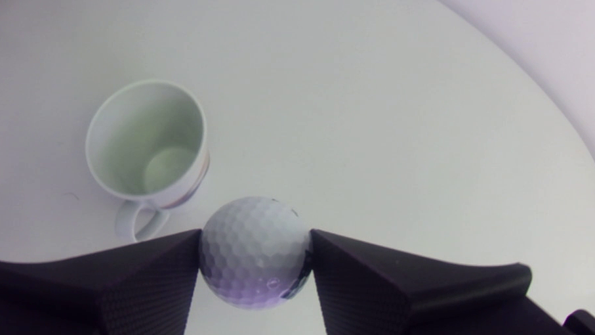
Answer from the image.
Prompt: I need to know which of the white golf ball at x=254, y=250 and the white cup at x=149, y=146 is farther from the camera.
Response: the white cup

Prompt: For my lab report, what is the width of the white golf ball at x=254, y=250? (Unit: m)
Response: 0.049 m

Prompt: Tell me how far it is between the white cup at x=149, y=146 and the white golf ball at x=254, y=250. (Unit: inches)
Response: 6.5 in

